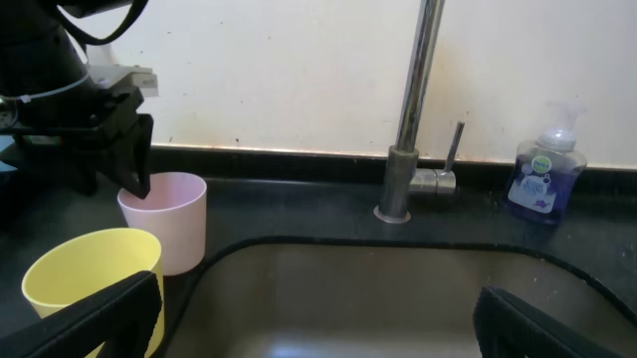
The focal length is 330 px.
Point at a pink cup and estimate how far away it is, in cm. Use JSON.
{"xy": [169, 214], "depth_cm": 28.6}
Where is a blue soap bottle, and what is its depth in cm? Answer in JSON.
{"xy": [549, 163], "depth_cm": 42.0}
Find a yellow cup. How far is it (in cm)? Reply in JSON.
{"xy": [109, 254], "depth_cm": 25.0}
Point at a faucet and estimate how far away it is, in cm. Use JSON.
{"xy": [408, 179], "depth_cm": 40.6}
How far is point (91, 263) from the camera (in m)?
0.243
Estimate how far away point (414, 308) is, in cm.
44.3
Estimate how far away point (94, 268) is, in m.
0.245
